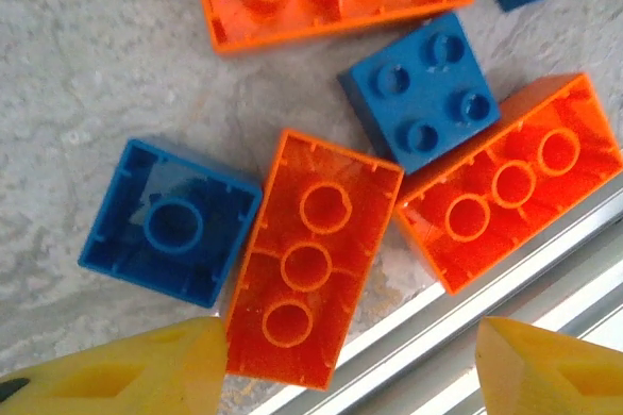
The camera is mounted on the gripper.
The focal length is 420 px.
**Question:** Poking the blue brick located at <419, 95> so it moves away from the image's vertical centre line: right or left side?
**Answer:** left

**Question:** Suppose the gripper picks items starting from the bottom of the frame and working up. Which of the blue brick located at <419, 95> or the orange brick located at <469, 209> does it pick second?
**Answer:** the blue brick

